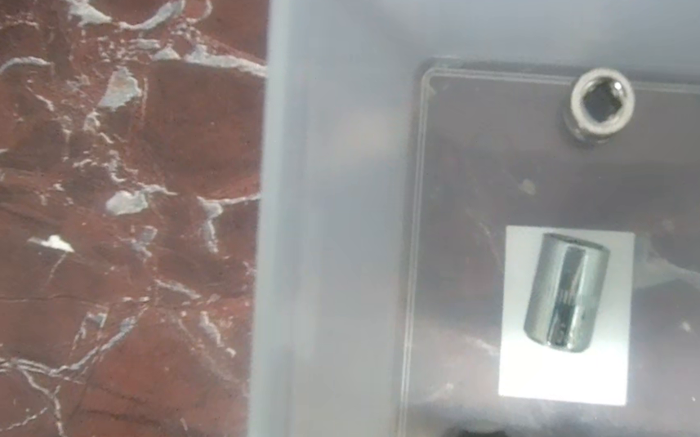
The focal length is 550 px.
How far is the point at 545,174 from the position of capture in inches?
5.72

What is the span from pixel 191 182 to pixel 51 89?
0.171 ft

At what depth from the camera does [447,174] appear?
0.507ft

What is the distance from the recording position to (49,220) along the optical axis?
197mm

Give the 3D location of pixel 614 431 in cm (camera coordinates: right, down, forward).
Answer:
(7.4, 5.6, 14.4)

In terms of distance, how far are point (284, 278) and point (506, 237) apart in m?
0.075

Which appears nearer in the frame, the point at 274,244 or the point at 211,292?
the point at 274,244

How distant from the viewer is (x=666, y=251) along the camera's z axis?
0.136 meters

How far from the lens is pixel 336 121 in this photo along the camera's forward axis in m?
0.107

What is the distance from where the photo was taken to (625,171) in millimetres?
138

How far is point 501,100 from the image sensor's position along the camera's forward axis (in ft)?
0.485

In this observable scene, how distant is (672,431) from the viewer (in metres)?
0.139

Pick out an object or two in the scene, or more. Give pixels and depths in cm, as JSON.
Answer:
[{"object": "white label", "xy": [574, 377], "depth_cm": 14.6}]

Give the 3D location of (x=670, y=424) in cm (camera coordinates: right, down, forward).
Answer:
(8.8, 5.3, 13.9)

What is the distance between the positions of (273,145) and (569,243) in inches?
3.37

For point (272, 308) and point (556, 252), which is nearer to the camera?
point (272, 308)

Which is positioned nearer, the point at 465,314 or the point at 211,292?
the point at 465,314

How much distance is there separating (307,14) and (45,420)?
0.166m
